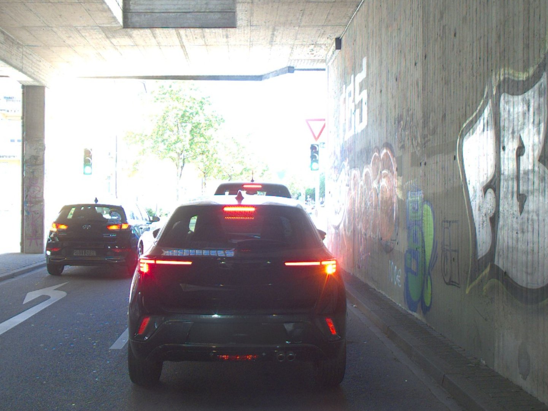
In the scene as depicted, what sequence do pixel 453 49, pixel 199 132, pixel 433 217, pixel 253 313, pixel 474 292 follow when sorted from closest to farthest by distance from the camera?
pixel 253 313, pixel 474 292, pixel 453 49, pixel 433 217, pixel 199 132

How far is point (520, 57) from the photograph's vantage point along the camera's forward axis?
16.3ft

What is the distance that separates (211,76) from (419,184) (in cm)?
1093

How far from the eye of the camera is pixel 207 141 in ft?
183

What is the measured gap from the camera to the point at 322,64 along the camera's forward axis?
16.3 meters

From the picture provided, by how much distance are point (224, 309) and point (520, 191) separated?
8.31 ft

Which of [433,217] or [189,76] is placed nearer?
[433,217]

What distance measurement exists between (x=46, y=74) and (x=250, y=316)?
12.8 m

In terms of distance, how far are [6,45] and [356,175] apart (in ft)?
25.1

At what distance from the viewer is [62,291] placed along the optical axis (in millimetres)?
9830

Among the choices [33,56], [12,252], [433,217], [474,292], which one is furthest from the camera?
[12,252]

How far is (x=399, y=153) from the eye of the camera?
28.5ft

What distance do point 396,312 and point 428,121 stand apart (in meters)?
2.37

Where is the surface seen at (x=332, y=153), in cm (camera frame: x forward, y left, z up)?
(1508, -143, 123)

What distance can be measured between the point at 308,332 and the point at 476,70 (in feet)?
9.69

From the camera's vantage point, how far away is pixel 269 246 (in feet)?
15.3

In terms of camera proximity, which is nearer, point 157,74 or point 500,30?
point 500,30

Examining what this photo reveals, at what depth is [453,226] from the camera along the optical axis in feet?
21.7

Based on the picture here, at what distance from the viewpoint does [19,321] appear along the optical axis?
24.8 feet

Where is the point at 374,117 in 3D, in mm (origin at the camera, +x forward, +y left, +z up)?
(10357, -1686, 1417)

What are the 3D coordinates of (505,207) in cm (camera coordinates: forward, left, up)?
(526, -198, -2)

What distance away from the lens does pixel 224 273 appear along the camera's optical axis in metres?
4.55

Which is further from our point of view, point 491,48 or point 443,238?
point 443,238
